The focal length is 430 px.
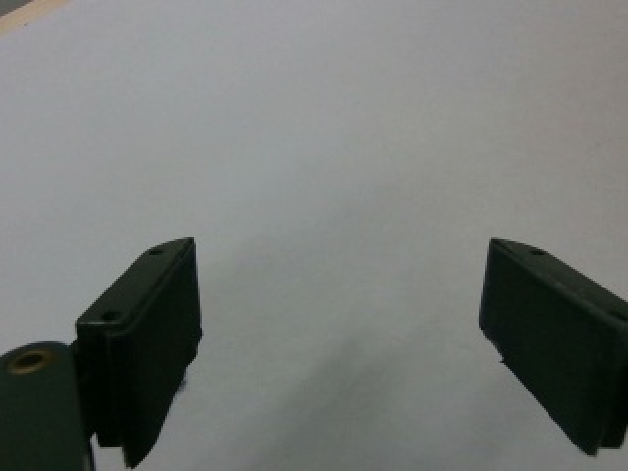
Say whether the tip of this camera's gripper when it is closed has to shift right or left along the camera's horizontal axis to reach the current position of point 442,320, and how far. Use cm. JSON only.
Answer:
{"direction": "right", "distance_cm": 3.6}

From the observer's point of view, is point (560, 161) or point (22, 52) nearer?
point (560, 161)

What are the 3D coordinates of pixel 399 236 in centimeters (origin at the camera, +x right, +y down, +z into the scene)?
(3.3, 0.0, 16.8)

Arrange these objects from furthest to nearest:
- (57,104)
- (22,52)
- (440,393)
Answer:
(22,52)
(57,104)
(440,393)

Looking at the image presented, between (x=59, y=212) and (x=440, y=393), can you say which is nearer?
(x=440, y=393)

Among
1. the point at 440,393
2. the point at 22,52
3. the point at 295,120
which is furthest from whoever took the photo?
the point at 22,52

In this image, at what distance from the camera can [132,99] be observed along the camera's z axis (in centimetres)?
25.2

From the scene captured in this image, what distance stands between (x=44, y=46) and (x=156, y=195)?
20.3cm

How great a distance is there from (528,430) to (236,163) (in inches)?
6.23

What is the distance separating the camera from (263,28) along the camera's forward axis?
0.274 meters

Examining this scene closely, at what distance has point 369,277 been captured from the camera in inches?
6.30

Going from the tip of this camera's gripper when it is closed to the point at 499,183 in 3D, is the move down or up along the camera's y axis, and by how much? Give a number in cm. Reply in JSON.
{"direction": "up", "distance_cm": 2.9}

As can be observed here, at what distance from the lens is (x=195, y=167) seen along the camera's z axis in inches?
8.20

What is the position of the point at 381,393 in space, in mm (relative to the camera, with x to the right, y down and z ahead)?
(22, 50, 136)

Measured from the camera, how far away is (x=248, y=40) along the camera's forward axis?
269mm

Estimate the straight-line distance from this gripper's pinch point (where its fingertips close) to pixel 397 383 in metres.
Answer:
0.050

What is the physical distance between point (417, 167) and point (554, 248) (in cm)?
6.3

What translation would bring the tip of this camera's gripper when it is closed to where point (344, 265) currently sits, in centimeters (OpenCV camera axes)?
(0.4, 0.4, 5.1)

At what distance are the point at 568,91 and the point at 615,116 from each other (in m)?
0.024

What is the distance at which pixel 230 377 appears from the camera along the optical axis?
0.479 ft

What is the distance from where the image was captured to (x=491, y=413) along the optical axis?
128 millimetres

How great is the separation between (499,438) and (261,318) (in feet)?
0.279

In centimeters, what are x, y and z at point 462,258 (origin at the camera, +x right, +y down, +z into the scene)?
(5.5, 0.8, 15.9)

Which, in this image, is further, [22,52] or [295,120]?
[22,52]

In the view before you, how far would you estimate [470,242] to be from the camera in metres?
0.162

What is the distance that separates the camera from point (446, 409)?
0.130 m

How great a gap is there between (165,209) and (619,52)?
0.231m
